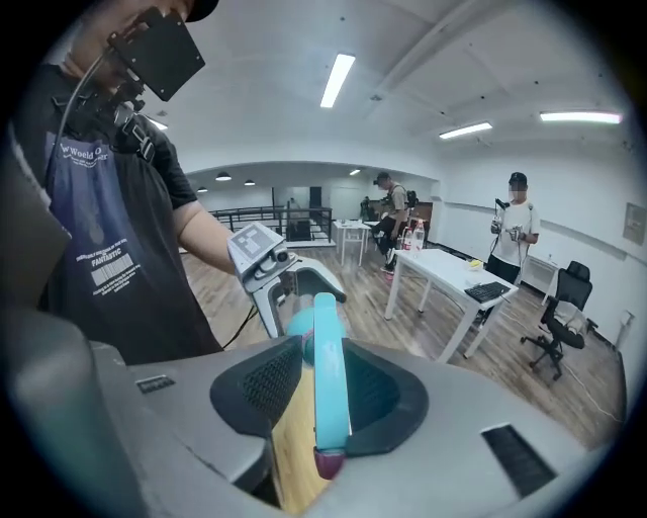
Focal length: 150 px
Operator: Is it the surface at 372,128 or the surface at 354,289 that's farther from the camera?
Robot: surface at 372,128
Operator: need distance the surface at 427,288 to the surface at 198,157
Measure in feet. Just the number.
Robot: 18.4
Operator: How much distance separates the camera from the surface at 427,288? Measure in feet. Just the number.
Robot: 5.3
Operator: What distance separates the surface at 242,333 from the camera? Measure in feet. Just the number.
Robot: 4.6
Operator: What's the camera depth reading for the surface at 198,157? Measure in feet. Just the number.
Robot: 9.6
